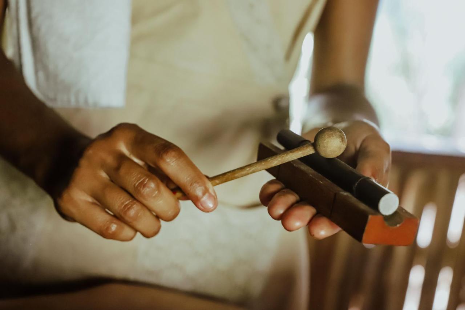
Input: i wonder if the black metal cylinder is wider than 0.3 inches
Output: Yes
